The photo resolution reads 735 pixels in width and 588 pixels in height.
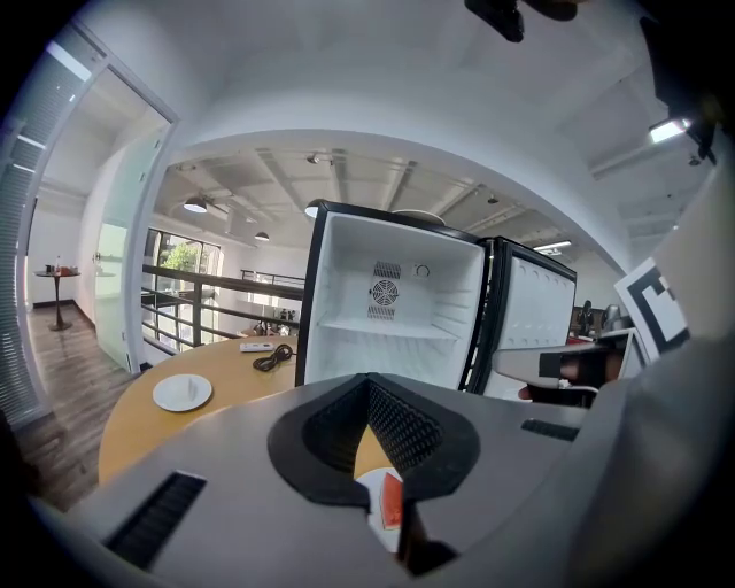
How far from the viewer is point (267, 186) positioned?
363.0 cm

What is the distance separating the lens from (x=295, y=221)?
515.1 centimetres

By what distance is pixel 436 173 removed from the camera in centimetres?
292.1

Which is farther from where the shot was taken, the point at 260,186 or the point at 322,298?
the point at 260,186

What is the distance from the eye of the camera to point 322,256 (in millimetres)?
332

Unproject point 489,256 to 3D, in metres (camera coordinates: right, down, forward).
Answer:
(0.298, -0.078, 0.358)

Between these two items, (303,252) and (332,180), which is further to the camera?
(303,252)

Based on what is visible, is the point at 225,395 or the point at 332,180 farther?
the point at 332,180

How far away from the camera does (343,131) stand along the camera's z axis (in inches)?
38.03

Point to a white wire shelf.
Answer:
[385, 329]

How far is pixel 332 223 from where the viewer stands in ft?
1.14

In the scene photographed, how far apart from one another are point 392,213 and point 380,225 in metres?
0.04

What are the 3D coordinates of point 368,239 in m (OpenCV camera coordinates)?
(0.010, -0.128, 0.433)

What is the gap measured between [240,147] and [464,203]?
4219 mm

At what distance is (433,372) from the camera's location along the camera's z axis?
0.49m

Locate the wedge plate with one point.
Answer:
(388, 510)

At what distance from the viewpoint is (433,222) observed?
1.146 feet

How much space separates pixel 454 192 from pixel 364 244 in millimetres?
4025

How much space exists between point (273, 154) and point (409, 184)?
287.9cm
